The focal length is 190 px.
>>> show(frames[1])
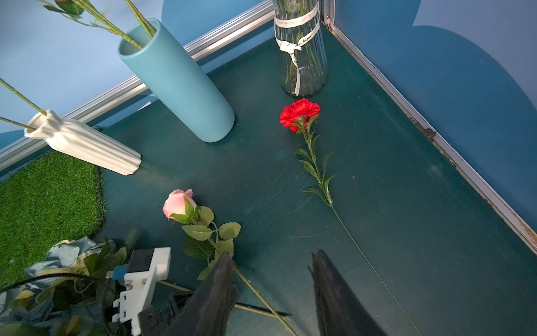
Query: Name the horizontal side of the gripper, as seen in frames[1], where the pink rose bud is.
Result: left
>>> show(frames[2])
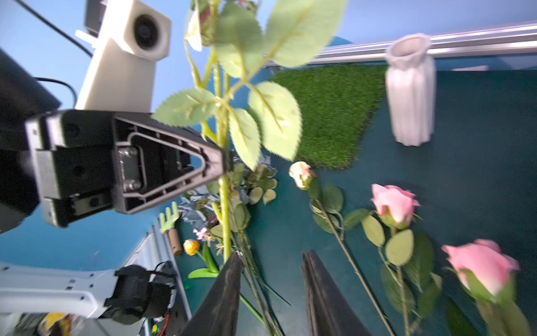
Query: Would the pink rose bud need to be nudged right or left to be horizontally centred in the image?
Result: left
